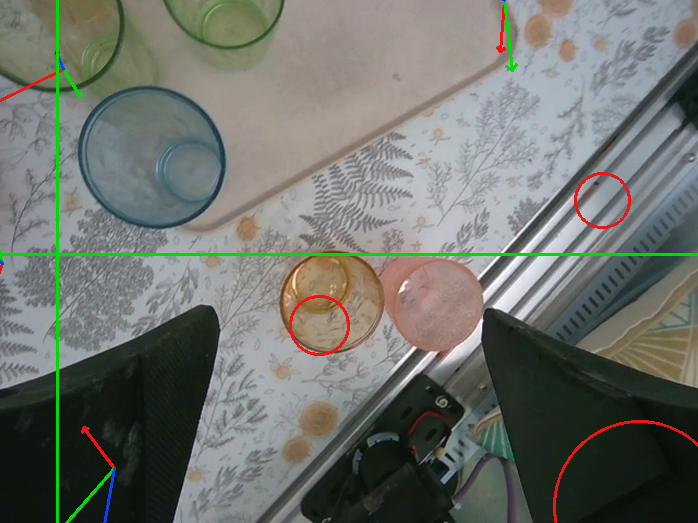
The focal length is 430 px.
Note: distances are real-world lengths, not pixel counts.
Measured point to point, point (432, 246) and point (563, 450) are 35.7 cm apart.
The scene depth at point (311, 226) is 41.7 cm.
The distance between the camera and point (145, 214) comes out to 27.6 cm.
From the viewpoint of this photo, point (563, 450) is 9.2 cm away.
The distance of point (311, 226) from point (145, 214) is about 17.1 cm.
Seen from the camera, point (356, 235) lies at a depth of 42.6 cm.
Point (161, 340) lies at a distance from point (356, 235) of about 32.7 cm.
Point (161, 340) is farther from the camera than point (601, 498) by 2.9 cm.
